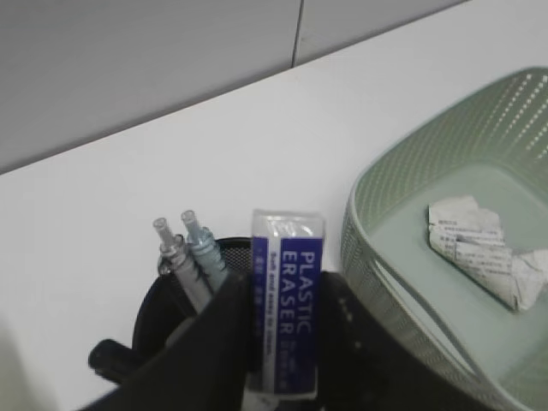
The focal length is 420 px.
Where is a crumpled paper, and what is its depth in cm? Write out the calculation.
Pixel: (484, 258)
Endpoints: (467, 274), (501, 226)
Apparent size = sqrt((501 - 467)^2 + (274 - 226)^2) = 59 px
Real size: about 4.0 cm
Distance from the camera = focal length * real size / apparent size = 420 * 4.0 / 59 = 28.5 cm
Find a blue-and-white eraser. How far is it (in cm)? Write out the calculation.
Pixel: (288, 245)
Endpoints: (253, 303), (314, 307)
Apparent size = sqrt((314 - 253)^2 + (307 - 303)^2) = 61 px
Real size: about 1.5 cm
Distance from the camera = focal length * real size / apparent size = 420 * 1.5 / 61 = 10.3 cm
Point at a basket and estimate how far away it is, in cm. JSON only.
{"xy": [402, 183], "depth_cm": 29.2}
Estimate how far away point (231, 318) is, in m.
0.090
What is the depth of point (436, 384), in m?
0.069
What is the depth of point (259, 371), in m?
0.107
